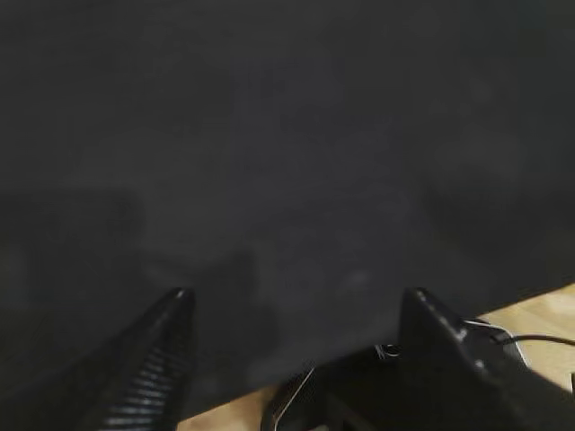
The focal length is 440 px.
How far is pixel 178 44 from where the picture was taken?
0.925ft

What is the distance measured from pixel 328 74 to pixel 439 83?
74 mm

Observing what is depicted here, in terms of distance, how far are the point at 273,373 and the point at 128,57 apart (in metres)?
0.21

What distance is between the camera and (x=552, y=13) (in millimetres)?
334

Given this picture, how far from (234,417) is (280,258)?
40.9 centimetres

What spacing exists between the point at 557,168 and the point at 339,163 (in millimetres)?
150

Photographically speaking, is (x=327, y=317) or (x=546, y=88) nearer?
(x=327, y=317)

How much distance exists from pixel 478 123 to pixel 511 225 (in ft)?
0.23

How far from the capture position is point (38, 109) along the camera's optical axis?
0.26m

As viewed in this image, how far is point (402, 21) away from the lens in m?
0.30

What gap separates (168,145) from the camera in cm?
26.2

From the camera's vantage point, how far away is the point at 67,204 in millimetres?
247

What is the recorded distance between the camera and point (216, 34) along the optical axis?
28.6 centimetres

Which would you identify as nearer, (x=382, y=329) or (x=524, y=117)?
(x=382, y=329)

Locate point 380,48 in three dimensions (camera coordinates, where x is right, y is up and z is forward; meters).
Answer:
(0.062, 0.101, 0.295)

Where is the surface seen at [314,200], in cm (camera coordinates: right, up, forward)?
(1.6, 0.0, 26.1)

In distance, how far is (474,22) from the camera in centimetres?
31.2

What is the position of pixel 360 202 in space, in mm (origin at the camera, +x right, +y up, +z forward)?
(44, -1, 264)

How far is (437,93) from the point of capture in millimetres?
289

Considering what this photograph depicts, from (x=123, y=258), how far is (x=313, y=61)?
0.17m
